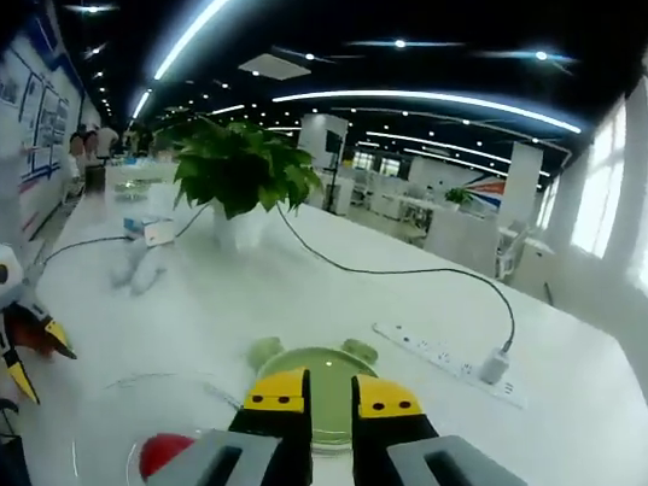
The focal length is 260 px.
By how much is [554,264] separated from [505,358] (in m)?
2.874

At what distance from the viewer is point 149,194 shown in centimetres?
107.6

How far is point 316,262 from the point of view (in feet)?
2.179

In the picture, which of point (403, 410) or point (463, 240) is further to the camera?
point (463, 240)

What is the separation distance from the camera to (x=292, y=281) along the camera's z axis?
53.5 centimetres

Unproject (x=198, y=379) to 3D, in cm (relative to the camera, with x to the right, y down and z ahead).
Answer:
(-15.5, 16.1, 24.8)

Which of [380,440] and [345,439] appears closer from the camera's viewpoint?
[380,440]

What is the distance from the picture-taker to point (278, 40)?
2895mm

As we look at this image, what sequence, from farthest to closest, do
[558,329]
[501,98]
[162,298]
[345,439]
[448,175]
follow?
[448,175] → [501,98] → [558,329] → [162,298] → [345,439]

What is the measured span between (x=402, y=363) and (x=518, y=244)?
8.265ft

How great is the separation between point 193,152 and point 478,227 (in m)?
1.455

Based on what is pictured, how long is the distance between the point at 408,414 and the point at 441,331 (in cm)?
43.3

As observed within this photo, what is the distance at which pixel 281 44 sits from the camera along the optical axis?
301.6cm

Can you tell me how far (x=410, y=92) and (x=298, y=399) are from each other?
459.6 cm

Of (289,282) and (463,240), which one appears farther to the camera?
(463,240)

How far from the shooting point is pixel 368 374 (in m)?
0.301

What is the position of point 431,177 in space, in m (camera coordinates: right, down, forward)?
(2.241, -1.399, 4.923)

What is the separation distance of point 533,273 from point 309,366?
2.948 metres

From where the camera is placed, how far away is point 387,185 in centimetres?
466.2

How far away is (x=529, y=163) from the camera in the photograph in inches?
152.30

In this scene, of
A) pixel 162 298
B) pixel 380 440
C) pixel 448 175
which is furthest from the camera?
pixel 448 175

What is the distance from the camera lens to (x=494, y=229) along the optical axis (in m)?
1.247

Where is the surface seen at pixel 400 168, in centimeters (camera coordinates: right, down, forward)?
(155.8, -157.1, 498.2)
